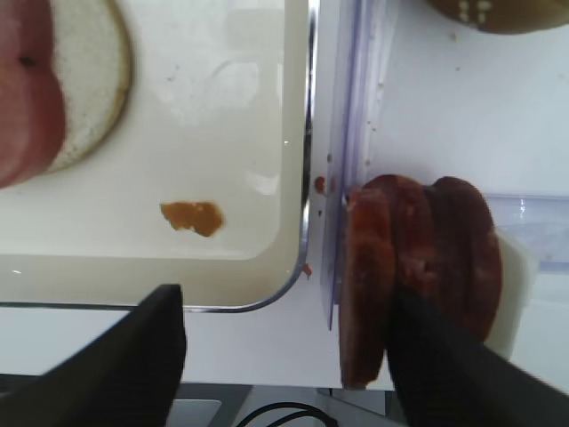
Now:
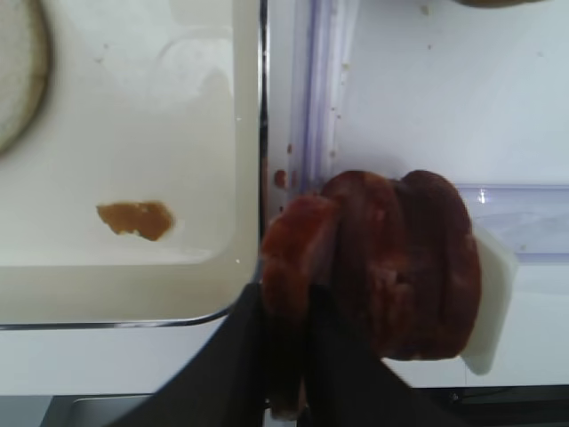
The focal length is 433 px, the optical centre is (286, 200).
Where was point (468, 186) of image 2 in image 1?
[494, 195]
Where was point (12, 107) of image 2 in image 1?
[100, 116]
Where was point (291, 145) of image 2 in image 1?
[330, 155]
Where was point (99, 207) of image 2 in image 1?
[162, 205]
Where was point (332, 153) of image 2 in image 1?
[368, 162]
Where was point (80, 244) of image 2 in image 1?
[143, 237]
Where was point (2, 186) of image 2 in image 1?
[82, 184]
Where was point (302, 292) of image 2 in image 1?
moved
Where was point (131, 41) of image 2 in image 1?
[198, 62]
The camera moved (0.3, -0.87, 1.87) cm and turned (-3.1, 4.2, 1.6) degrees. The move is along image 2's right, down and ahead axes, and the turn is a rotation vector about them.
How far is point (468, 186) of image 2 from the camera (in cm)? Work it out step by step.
In image 1: (494, 195)
Lens distortion: small
Without the rotation = (494, 195) rotated by (3.1, -4.2, -1.6) degrees = (456, 167)
Parallax in y = 167 - 186 = -19 px
Pixels from centre = 167 - 200 = -33 px
Depth = (focal length * move down - pixels from centre * move ahead) / parallax = (433 * (-0.87) - (-33) * 1.87) / (-19) = (-376.71 - (-61.71)) / (-19) = -315 / (-19) = 16.6 cm
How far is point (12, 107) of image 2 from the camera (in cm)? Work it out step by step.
In image 1: (100, 116)
Lens distortion: small
Without the rotation = (100, 116) rotated by (3.1, -4.2, -1.6) degrees = (56, 94)
Parallax in x = 56 - 12 = 44 px
Pixels from centre = 56 - 286 = -230 px
Depth = (focal length * move right - pixels from centre * move ahead) / parallax = (433 * 0.3 - (-230) * 1.87) / 44 = (129.9 - (-430.1)) / 44 = 560 / 44 = 12.7 cm
